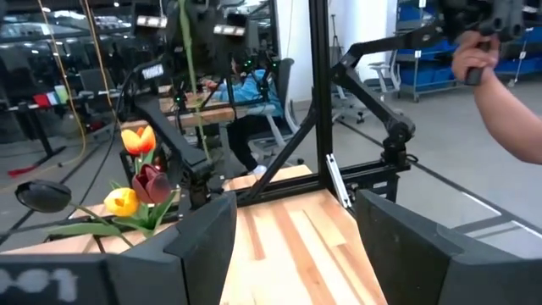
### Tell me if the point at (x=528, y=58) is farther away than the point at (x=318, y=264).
yes

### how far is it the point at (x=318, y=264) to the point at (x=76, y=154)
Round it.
4.38 m

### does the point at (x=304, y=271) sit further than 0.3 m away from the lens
yes

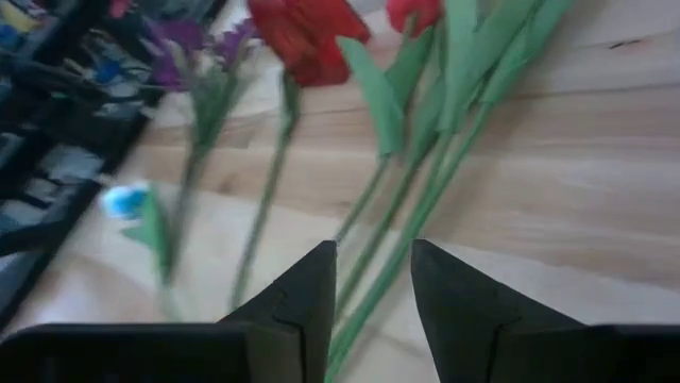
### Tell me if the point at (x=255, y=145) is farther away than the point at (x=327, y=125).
yes

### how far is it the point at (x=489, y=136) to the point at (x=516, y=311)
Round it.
0.11 m

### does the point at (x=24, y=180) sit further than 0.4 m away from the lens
yes

